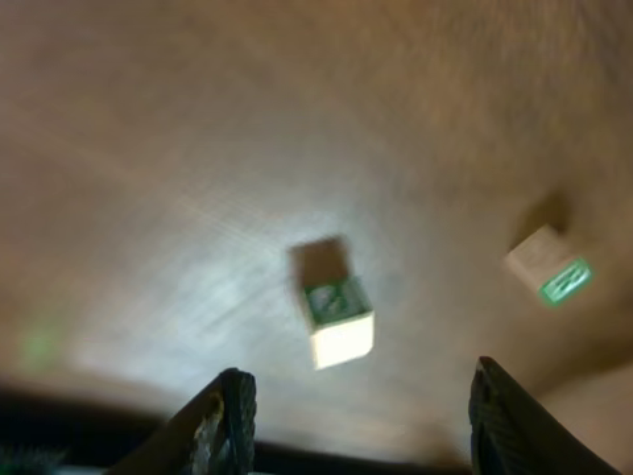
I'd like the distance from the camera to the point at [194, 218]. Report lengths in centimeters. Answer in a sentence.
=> Relative to the camera, the point at [194, 218] sits at a depth of 18.2 cm.
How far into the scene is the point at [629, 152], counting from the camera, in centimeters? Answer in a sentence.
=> Relative to the camera, the point at [629, 152] sits at a depth of 22.5 cm.
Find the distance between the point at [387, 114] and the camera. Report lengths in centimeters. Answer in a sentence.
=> The point at [387, 114] appears at a camera distance of 17.4 cm.
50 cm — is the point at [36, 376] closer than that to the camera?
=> yes
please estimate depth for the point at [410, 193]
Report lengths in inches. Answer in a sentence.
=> From the viewpoint of this photo, the point at [410, 193] is 8.0 in away.
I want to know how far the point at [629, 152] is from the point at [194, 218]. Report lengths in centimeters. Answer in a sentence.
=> Going straight from the point at [629, 152] to the point at [194, 218] covers 23.2 cm.
